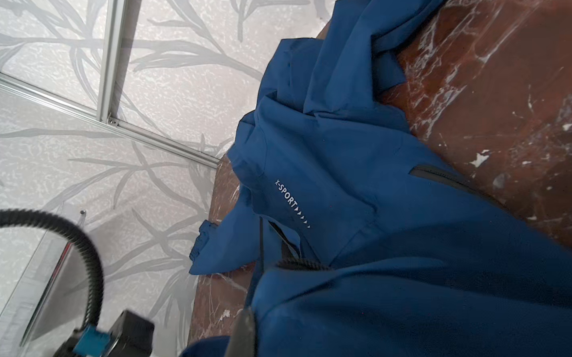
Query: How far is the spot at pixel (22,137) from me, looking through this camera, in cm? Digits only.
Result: 66.2
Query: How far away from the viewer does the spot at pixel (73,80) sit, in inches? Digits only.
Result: 27.0
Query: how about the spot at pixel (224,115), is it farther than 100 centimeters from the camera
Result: no
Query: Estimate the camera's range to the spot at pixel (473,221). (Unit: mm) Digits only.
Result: 202
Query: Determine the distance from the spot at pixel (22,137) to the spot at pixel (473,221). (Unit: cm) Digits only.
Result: 97.9
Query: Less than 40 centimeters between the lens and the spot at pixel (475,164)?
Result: yes
